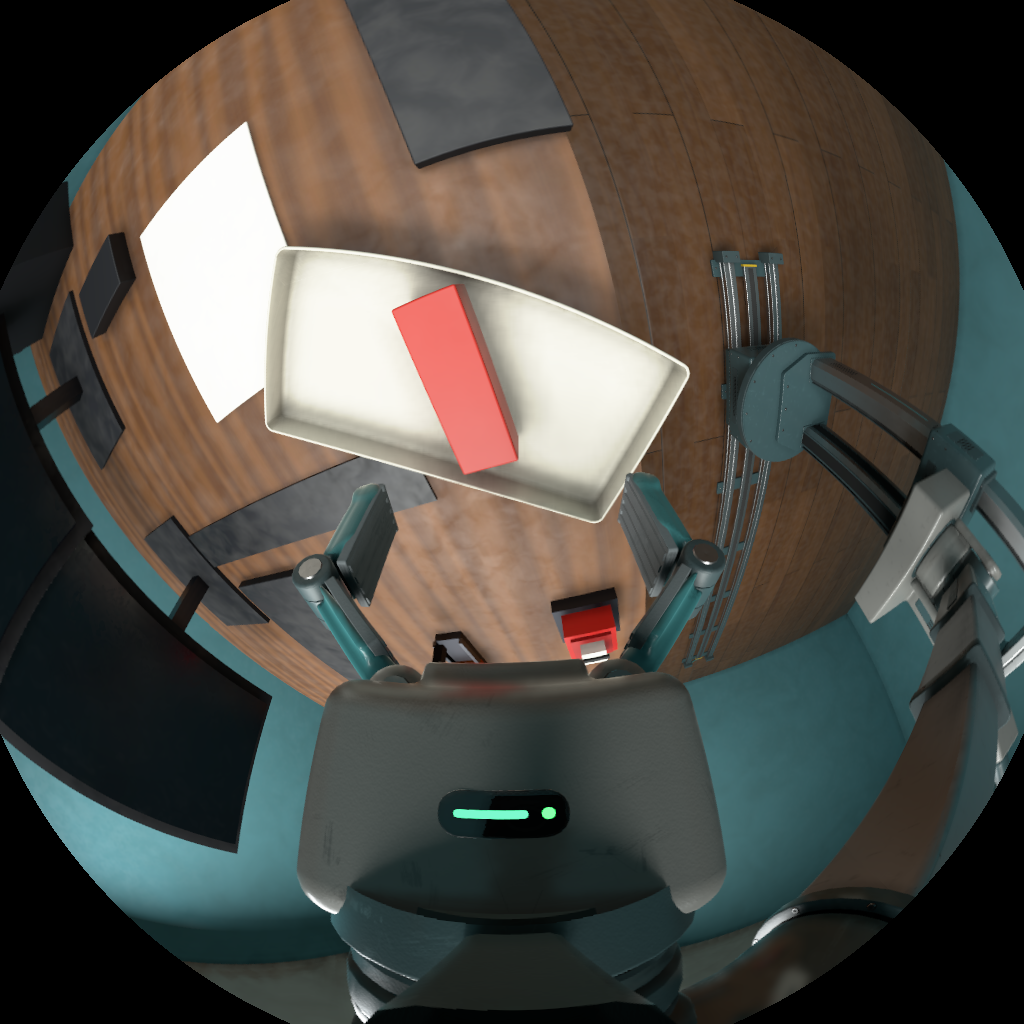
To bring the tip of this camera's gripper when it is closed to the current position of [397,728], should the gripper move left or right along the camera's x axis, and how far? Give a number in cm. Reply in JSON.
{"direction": "left", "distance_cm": 1.6}

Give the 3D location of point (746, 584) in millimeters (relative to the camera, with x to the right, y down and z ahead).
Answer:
(1485, 459, 1736)

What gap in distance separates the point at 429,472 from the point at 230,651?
229.5cm

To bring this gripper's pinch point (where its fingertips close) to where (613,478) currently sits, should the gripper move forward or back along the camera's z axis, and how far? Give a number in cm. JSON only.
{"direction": "forward", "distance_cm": 19.3}

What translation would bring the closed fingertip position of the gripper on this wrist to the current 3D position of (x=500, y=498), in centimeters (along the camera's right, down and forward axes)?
(-1.0, -1.0, 24.0)

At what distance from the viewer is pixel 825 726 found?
169.7cm

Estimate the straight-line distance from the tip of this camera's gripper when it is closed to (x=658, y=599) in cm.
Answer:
7.5

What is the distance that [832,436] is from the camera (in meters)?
0.721

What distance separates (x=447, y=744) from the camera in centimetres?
4.4

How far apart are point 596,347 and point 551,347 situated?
39 mm

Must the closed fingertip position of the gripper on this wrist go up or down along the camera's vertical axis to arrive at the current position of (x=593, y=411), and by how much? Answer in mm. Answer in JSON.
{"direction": "up", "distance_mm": 88}

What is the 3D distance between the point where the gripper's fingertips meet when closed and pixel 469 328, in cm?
14.6

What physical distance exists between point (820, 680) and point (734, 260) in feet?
12.211

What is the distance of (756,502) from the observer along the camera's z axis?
1282mm

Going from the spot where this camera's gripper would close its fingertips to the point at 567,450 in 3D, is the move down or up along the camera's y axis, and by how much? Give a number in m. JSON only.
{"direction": "up", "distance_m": 0.055}

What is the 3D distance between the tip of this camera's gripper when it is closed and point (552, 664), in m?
0.084

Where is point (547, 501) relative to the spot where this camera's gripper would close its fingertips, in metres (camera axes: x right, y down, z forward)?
(0.038, -0.006, 0.198)

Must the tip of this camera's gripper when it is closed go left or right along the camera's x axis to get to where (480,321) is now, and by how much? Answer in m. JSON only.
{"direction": "left", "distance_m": 0.023}

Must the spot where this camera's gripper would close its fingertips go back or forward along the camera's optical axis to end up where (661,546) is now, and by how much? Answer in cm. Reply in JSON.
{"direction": "back", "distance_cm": 3.8}

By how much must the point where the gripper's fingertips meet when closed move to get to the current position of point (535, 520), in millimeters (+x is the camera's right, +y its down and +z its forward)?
(30, 15, 262)
